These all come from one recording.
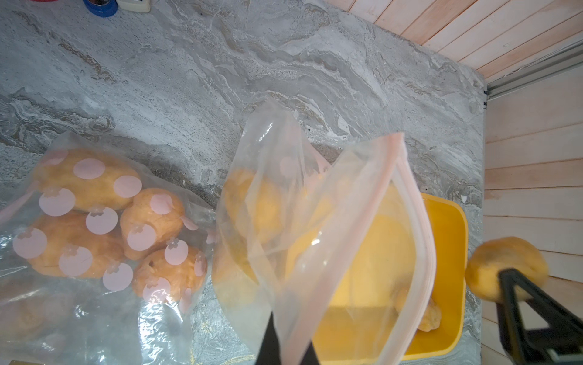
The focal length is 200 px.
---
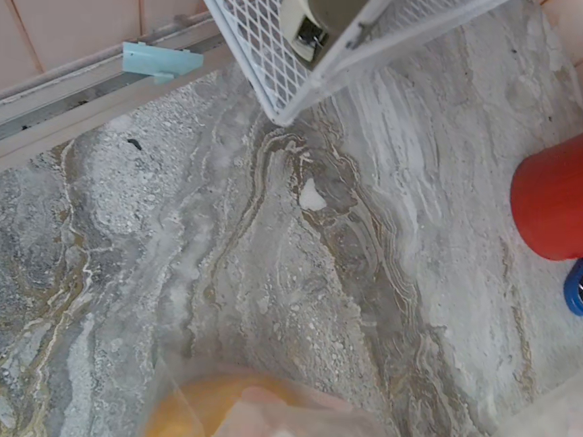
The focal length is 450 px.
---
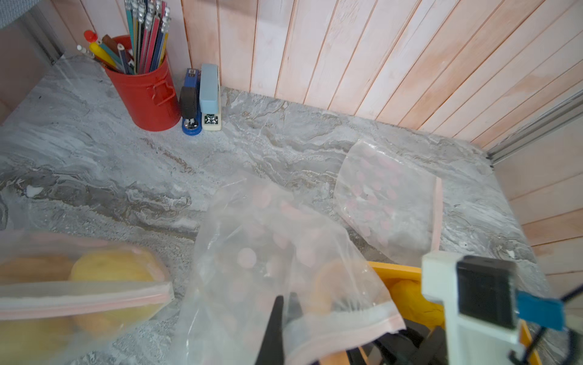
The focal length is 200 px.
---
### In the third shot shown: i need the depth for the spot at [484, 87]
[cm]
47.6 cm

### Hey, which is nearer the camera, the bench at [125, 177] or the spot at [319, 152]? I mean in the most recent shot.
the bench at [125, 177]

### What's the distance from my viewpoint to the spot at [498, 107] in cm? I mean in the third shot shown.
51.6 cm

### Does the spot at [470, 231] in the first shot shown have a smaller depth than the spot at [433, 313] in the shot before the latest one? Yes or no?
no

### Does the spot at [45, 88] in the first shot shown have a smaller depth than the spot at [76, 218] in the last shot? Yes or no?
yes

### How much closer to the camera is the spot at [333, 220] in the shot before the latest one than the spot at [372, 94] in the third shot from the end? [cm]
9.1 cm

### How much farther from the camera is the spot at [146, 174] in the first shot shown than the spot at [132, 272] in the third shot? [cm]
3.7 cm

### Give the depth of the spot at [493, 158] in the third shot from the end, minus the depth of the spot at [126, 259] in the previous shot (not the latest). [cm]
26.3 cm

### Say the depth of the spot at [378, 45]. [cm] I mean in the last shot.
41.8 cm

